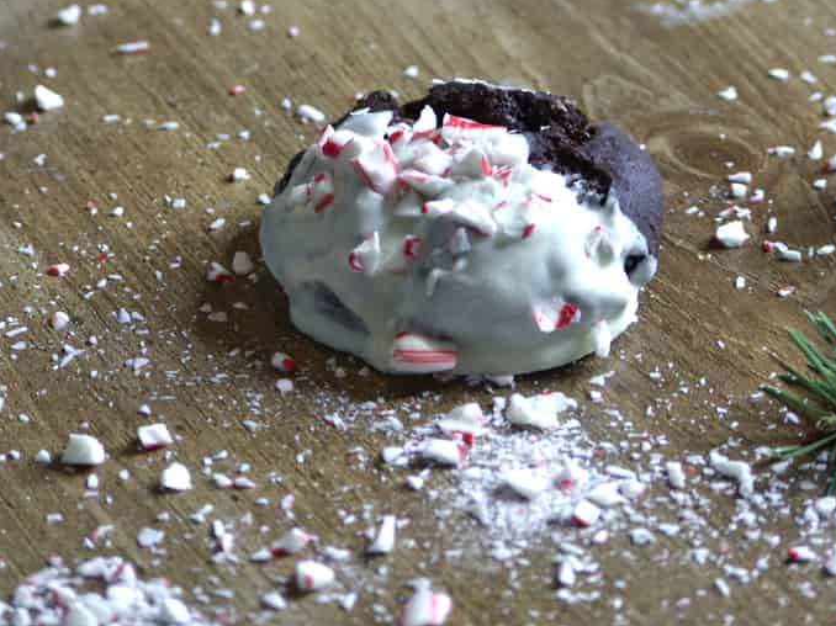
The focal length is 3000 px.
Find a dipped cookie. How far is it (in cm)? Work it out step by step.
Location: (465, 231)
Edges: (260, 238), (660, 224)
Apparent size = √((660 - 260)² + (238 - 224)²) = 400 px
Real size ≈ 6.1 cm
Distance from the camera = focal length · real size / apparent size = 3000 · 6.1 / 400 = 45.8 cm
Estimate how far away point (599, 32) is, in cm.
52.4
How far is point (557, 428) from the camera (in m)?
0.45
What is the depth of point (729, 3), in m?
0.53
